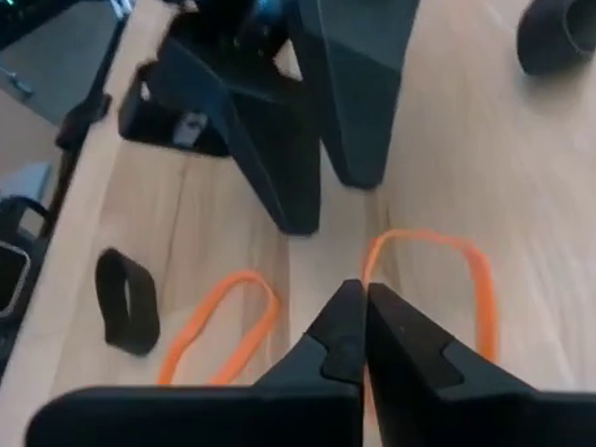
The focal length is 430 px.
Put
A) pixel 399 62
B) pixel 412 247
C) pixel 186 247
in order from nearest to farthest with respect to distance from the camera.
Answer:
1. pixel 399 62
2. pixel 412 247
3. pixel 186 247

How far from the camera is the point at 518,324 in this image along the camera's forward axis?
0.129 meters

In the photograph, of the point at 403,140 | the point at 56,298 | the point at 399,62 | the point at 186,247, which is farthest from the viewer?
the point at 56,298

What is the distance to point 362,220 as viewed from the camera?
0.586 ft

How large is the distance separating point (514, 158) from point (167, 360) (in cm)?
17.0

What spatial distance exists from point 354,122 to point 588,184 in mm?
95

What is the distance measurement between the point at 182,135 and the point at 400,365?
0.158 m

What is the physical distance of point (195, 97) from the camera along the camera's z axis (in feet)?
0.478

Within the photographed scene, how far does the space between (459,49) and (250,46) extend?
0.107 meters

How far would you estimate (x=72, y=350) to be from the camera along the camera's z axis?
22.9 cm

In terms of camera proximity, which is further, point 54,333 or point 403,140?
point 54,333

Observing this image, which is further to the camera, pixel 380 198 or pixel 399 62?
pixel 380 198

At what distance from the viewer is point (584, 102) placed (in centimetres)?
15.4

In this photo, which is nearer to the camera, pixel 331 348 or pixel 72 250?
pixel 331 348

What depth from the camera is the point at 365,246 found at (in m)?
0.172

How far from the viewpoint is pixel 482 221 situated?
0.152 m

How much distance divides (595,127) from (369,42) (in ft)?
0.329

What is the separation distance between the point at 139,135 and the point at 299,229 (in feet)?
0.338

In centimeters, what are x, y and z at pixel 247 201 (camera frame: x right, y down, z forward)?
(-2.5, -1.1, 22.0)

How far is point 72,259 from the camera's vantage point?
271mm

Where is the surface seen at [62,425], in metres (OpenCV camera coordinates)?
(-0.020, 0.017, 0.036)

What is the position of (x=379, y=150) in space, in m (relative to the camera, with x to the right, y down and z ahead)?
(0.021, -0.018, 0.105)

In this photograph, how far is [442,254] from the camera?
6.05 inches
